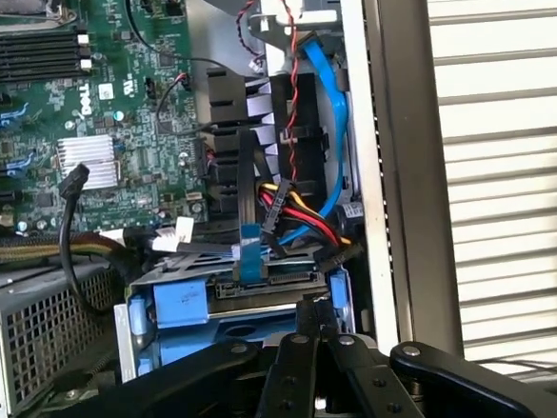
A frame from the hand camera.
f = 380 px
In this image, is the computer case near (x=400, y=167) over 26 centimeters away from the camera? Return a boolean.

False

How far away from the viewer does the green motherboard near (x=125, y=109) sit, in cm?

Approximately 32.9 centimeters

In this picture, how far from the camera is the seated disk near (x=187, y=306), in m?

Approximately 0.195 meters

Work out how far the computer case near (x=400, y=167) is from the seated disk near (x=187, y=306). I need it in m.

Approximately 0.129 meters

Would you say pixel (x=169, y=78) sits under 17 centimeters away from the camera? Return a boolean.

False

